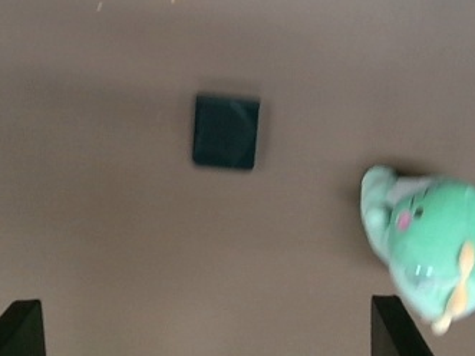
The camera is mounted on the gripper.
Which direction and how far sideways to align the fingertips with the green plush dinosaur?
right: 17.7 cm
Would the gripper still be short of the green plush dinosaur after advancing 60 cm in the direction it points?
nope
